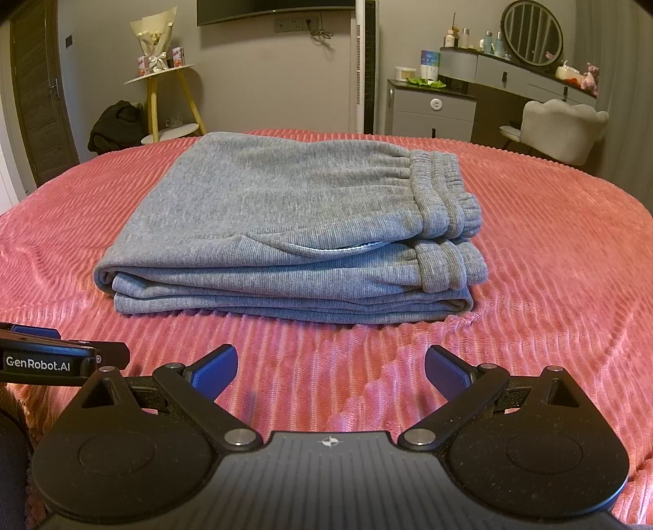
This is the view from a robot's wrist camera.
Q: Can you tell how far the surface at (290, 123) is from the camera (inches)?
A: 70.1 in
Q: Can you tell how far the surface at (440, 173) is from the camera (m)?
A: 0.268 m
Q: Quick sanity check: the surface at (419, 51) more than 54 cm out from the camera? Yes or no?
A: yes
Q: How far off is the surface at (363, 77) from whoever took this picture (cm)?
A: 130.7 cm
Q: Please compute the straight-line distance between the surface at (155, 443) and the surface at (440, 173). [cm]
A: 29.3 cm
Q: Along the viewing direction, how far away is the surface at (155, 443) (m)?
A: 0.050 m
